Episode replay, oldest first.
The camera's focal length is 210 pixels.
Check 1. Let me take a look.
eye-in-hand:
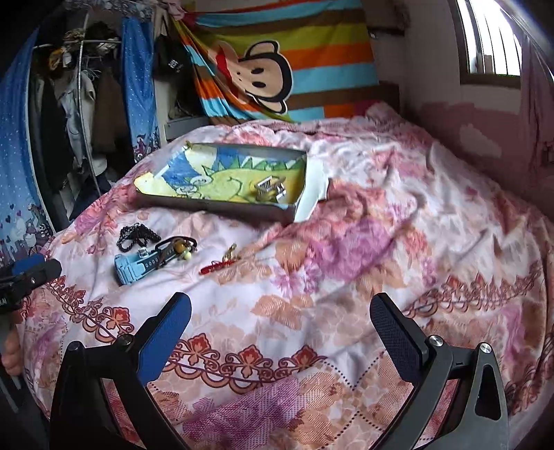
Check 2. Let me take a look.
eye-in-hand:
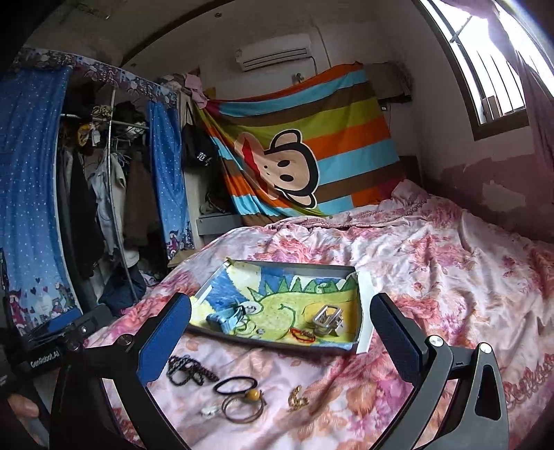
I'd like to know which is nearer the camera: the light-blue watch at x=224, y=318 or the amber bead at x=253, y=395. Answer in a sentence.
Of the light-blue watch at x=224, y=318 and the amber bead at x=253, y=395, the shallower in depth is the amber bead.
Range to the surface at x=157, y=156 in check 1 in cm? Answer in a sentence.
The distance between the lens and the surface at x=157, y=156 in check 1 is 59.5 centimeters.
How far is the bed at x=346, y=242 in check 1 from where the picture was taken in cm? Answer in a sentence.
Looking through the camera, the bed at x=346, y=242 in check 1 is about 27.8 centimeters away.
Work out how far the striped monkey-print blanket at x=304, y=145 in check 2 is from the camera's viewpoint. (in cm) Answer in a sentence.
The estimated depth of the striped monkey-print blanket at x=304, y=145 in check 2 from the camera is 162.0 centimeters.
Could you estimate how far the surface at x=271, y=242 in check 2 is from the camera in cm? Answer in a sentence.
Measured from the camera, the surface at x=271, y=242 in check 2 is 75.7 centimeters away.
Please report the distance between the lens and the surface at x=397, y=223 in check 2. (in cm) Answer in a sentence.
Along the camera's viewing axis, the surface at x=397, y=223 in check 2 is 109.7 centimeters out.
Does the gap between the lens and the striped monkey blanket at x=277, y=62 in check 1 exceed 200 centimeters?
No.
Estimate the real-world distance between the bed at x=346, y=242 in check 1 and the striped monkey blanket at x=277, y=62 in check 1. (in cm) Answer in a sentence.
The distance of the bed at x=346, y=242 in check 1 from the striped monkey blanket at x=277, y=62 in check 1 is about 167.4 centimeters.
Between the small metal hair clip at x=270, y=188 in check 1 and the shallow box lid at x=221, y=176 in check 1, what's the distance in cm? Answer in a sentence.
Measured point to point, the small metal hair clip at x=270, y=188 in check 1 and the shallow box lid at x=221, y=176 in check 1 are 15.3 centimeters apart.
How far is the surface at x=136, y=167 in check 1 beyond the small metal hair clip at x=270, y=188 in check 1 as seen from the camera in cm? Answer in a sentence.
Subtracting the depth of the small metal hair clip at x=270, y=188 in check 1 from that of the surface at x=136, y=167 in check 1 gives 21.4 centimeters.
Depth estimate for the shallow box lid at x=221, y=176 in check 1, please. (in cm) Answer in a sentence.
The scene depth at the shallow box lid at x=221, y=176 in check 1 is 46.9 centimeters.
